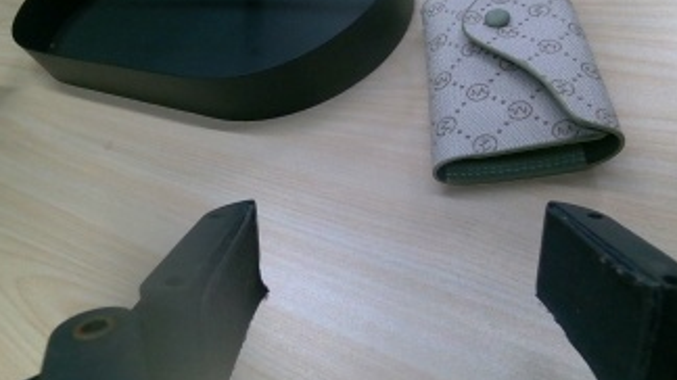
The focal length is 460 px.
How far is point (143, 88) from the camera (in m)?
0.252
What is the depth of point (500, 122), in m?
0.164
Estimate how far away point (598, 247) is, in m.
0.078
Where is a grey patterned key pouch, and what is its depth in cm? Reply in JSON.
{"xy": [523, 120], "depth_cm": 16.1}
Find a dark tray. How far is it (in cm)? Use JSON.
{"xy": [228, 36], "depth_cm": 27.9}
